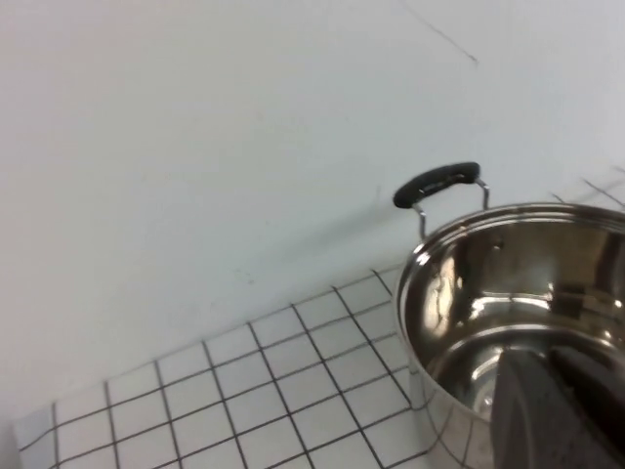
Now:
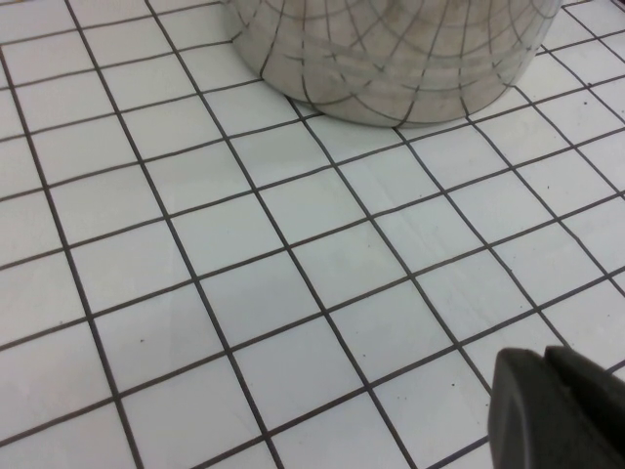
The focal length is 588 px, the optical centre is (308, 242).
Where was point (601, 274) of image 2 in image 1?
out of view
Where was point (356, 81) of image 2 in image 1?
out of view
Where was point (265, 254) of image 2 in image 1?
out of view
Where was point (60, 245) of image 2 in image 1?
out of view
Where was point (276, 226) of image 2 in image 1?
out of view
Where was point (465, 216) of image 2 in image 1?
out of view
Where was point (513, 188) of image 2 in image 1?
out of view
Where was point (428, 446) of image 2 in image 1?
out of view
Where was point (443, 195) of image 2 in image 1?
out of view
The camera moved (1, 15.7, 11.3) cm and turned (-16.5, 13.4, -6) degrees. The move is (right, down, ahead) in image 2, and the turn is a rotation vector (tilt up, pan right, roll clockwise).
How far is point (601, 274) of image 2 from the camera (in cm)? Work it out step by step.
Match in image 1: out of view, so can't triangulate
Estimated depth ≈ 32.2 cm
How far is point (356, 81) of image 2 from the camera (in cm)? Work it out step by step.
Match in image 1: out of view, so can't triangulate
Estimated depth ≈ 33.6 cm
